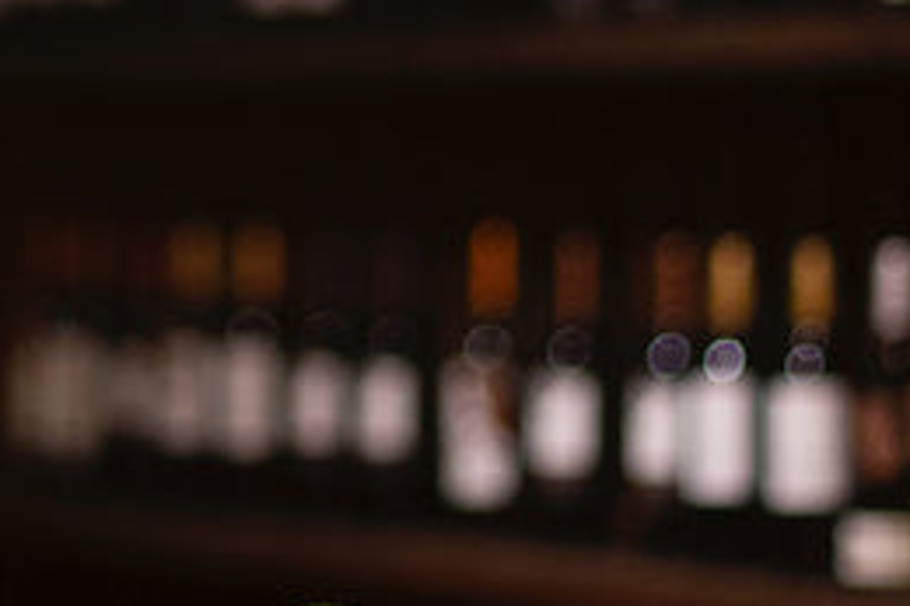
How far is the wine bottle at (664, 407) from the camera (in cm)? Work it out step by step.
Opposite edges: (674, 230), (641, 542)
Real size ≈ 25.8 cm
Size in pixels = sqrt((674 - 641)^2 + (542 - 230)^2) = 314 px
Focal length ≈ 4020 px
Distance = focal length * real size / size in pixels = 4020 * 25.8 / 314 = 330.3 cm
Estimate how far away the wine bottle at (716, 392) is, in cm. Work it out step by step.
Opposite edges: (720, 234), (720, 552)
Real size ≈ 25.0 cm
Size in pixels = 552 - 234 = 318 px
Distance = focal length * real size / size in pixels = 4020 * 25.0 / 318 = 316.0 cm
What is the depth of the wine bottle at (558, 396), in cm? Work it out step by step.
Opposite edges: (570, 231), (568, 524)
Real size ≈ 24.3 cm
Size in pixels = sqrt((570 - 568)^2 + (524 - 231)^2) = 293 px
Distance = focal length * real size / size in pixels = 4020 * 24.3 / 293 = 333.4 cm
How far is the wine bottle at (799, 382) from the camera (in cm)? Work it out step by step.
Opposite edges: (806, 235), (806, 569)
Real size ≈ 25.8 cm
Size in pixels = 569 - 235 = 334 px
Distance = focal length * real size / size in pixels = 4020 * 25.8 / 334 = 310.5 cm
